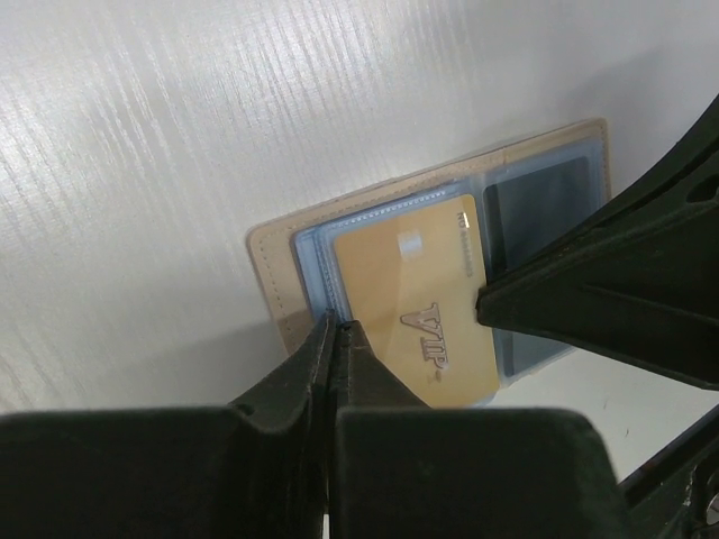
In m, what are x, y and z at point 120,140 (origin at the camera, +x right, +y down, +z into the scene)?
(-0.066, -0.036, 0.118)

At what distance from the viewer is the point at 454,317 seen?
167 millimetres

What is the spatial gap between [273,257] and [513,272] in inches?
3.51

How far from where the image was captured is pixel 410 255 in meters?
0.15

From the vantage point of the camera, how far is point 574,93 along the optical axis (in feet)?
0.59

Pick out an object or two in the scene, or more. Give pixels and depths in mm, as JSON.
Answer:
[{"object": "orange-gold card", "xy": [418, 294], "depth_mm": 159}, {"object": "card holder", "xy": [267, 264], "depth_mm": 142}]

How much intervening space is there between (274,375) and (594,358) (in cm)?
19.7

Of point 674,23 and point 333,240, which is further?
point 674,23

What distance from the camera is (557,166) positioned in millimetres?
182

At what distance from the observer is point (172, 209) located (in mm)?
128

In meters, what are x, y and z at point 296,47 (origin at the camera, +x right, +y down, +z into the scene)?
(-0.020, -0.068, 0.131)

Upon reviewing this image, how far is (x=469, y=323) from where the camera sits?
17.1 cm

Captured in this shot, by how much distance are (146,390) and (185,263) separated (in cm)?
4.2

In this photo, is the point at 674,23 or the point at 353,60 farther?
the point at 674,23

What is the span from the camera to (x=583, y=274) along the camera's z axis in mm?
143

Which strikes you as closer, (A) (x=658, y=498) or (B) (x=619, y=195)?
(B) (x=619, y=195)

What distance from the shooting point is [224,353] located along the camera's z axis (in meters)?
0.14

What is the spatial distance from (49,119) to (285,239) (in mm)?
70
